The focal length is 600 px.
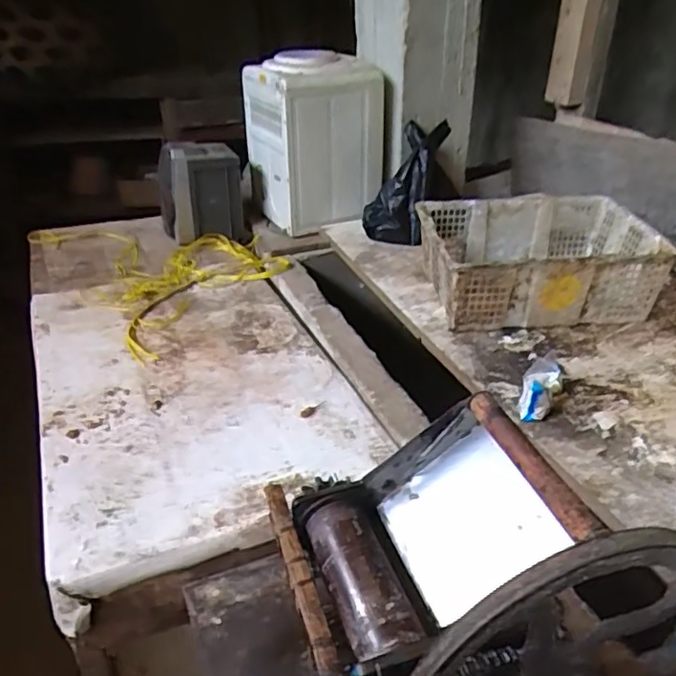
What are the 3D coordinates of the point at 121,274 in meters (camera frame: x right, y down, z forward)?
(-0.563, -0.165, 1.564)

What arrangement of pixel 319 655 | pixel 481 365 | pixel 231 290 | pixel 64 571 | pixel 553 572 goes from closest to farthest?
pixel 553 572 < pixel 319 655 < pixel 64 571 < pixel 481 365 < pixel 231 290

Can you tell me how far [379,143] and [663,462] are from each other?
117.2 centimetres

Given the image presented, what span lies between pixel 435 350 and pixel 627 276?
0.417 m

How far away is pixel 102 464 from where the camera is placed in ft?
3.136

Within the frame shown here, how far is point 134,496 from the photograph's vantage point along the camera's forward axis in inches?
35.45

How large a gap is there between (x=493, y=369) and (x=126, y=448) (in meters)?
0.671

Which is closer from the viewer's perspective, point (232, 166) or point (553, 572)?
point (553, 572)

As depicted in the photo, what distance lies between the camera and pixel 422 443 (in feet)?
1.844

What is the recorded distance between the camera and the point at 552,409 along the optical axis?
1.018 meters

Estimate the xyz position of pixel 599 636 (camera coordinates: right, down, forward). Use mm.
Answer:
(186, 213, 428)

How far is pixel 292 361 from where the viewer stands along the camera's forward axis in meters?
1.221

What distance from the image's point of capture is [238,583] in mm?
756

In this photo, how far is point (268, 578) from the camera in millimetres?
763

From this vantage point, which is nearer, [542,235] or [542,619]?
[542,619]

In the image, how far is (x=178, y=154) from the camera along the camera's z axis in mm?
1671

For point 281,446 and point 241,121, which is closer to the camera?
point 281,446

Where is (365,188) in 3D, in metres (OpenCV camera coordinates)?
(0.083, -0.454, 1.825)

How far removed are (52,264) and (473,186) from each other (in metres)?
1.413

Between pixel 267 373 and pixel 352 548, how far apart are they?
27.54 inches

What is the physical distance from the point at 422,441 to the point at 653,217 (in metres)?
1.350

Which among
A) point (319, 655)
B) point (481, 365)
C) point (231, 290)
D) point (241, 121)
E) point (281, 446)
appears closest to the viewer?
point (319, 655)

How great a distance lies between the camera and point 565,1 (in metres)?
1.749
